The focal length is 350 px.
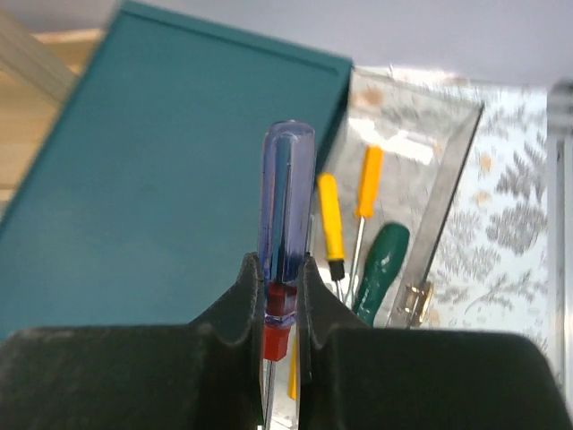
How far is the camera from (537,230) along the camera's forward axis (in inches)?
15.54

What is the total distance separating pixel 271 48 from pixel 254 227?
15.6 centimetres

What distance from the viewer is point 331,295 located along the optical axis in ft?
0.326

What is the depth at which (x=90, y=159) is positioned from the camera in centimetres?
29.8

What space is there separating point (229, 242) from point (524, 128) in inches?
15.23

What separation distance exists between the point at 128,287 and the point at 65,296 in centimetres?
5.2

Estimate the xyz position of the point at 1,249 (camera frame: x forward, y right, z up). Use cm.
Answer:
(28.9, -23.8, -2.5)

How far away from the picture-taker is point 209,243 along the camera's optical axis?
0.887 ft

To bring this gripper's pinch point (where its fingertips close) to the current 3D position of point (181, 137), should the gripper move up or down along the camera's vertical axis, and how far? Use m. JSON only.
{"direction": "up", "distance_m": 0.087}

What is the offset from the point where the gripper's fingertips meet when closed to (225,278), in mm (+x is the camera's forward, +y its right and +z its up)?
(114, -45, -25)

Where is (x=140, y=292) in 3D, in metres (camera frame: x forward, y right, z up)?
(0.268, -0.112, -0.056)

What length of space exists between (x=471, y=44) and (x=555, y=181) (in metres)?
0.190

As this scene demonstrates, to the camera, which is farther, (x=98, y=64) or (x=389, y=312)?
(x=389, y=312)

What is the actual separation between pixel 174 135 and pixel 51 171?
0.112 m

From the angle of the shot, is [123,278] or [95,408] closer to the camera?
[95,408]

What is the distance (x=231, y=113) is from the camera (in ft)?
0.959

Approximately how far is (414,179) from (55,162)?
0.375 m

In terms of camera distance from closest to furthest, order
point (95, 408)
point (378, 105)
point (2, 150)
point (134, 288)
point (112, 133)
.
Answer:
1. point (95, 408)
2. point (134, 288)
3. point (112, 133)
4. point (378, 105)
5. point (2, 150)

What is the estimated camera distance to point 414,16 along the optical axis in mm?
395

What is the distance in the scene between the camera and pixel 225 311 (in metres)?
0.087

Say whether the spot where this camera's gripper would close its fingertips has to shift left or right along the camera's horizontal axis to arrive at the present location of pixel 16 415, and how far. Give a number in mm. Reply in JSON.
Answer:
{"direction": "left", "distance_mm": 21}

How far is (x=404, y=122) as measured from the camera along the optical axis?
0.441 metres

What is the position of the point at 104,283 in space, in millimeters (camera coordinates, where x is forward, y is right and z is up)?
(273, -143, -50)

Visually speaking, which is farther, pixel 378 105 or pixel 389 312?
pixel 378 105

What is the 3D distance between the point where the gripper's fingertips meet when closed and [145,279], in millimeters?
164

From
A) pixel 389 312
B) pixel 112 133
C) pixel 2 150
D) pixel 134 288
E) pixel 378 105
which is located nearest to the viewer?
pixel 134 288

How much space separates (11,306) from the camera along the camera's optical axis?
0.277 m
